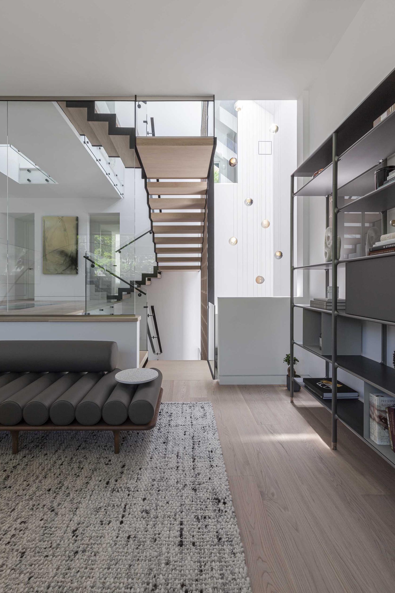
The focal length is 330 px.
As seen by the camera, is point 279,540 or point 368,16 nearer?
point 279,540

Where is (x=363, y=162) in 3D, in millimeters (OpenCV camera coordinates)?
(1182, -954, 2350)

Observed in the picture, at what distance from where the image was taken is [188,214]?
5290mm

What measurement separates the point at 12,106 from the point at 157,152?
1715 mm

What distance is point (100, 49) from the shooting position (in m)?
3.07

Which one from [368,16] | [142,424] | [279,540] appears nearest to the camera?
[279,540]

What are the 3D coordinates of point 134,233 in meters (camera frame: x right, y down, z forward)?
(-0.73, -0.73, 3.83)

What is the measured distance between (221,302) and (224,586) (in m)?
2.69

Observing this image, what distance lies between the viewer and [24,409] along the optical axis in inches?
82.1

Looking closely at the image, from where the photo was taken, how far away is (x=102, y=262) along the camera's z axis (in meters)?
3.78

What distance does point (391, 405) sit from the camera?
76.9 inches

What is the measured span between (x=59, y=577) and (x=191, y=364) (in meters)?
3.56

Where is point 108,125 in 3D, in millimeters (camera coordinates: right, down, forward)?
(-1017, -1959, 3768)

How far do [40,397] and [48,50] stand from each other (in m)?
3.12

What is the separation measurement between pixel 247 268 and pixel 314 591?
4858mm

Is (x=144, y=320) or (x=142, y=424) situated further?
(x=144, y=320)

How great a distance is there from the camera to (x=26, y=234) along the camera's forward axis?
3719 millimetres

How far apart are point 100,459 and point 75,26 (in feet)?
11.3

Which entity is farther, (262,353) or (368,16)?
(262,353)

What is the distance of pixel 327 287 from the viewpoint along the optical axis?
318 cm

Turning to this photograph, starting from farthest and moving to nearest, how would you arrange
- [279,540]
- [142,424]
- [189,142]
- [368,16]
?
[189,142] → [368,16] → [142,424] → [279,540]

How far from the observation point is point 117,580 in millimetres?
1246

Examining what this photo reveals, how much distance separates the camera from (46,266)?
3735 mm
